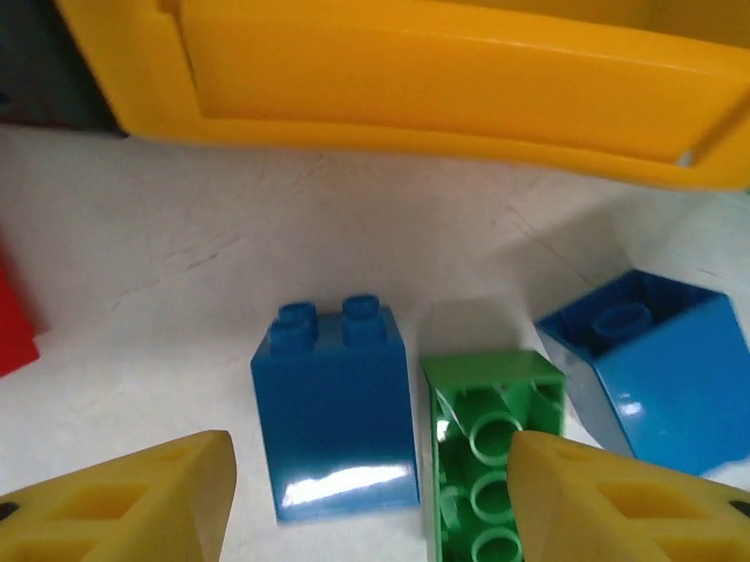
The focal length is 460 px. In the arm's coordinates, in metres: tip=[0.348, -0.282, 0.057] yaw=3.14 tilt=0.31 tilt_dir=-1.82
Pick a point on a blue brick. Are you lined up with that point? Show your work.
Blue brick: pixel (334, 410)
Spot straight below the gripper: (370, 448)
Gap right in the image: about -0.007 m
Gap up in the image: about 0.008 m
Image right, in the arm's axes = (cos(yaw), sin(yaw)) = (cos(3.14), sin(3.14)) = (-1.000, 0.002)
Image up, in the arm's axes = (-sin(yaw), cos(yaw)) = (-0.002, -1.000)
Move = gap right * image right + gap up * image up = -0.007 * (-1.000, 0.002) + 0.008 * (-0.002, -1.000) = (0.007, -0.008) m
Goal = tip + move = (0.348, -0.282) + (0.007, -0.008) = (0.355, -0.290) m
Distance to move = sqrt(0.007^2 + (-0.008)^2) = 0.011 m
Lined up (within 0.02 m)? 0.011 < 0.02, so yes
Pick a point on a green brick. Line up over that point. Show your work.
Green brick: pixel (486, 457)
Spot straight below the gripper: (370, 448)
Gap right in the image: about 0.029 m
Gap up in the image: about -0.010 m
Image right, in the arm's axes = (cos(yaw), sin(yaw)) = (cos(3.14), sin(3.14)) = (-1.000, 0.002)
Image up, in the arm's axes = (-sin(yaw), cos(yaw)) = (-0.002, -1.000)
Move = gap right * image right + gap up * image up = 0.029 * (-1.000, 0.002) + (-0.010) * (-0.002, -1.000) = (-0.029, 0.010) m
Goal = tip + move = (0.348, -0.282) + (-0.029, 0.010) = (0.319, -0.272) m
Distance to move = sqrt((-0.029)^2 + 0.010^2) = 0.031 m
Lined up before moving (within 0.02 m)? 0.031 >= 0.02, so no
